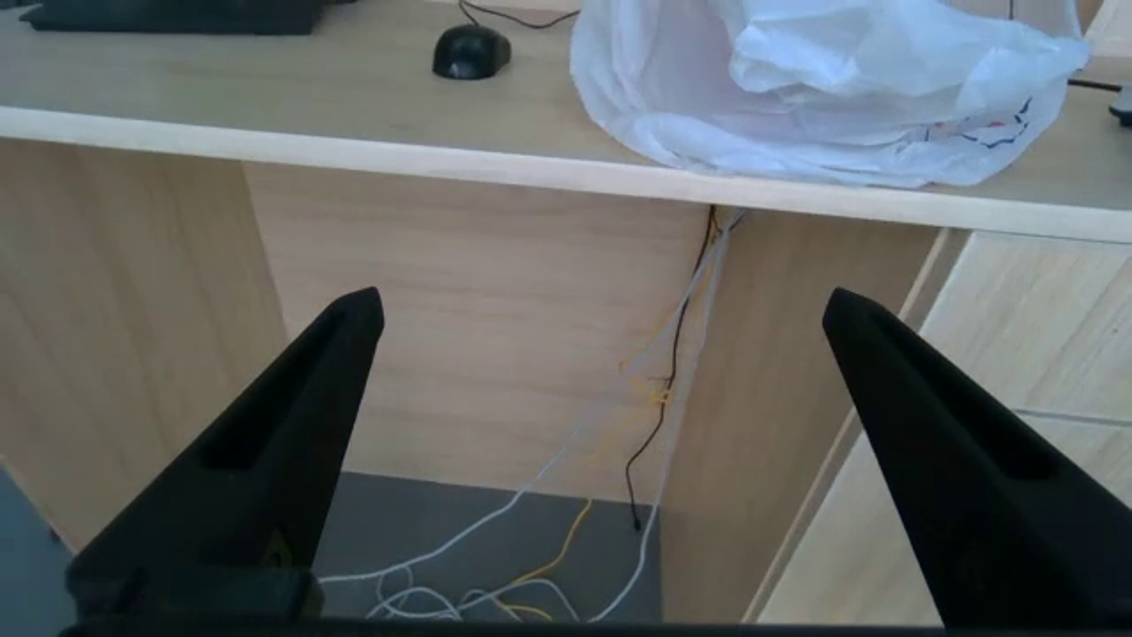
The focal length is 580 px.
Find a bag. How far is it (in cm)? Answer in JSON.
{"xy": [851, 91], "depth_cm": 24.5}
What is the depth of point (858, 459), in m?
0.423
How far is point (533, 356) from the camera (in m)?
0.957
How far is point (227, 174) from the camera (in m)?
0.778
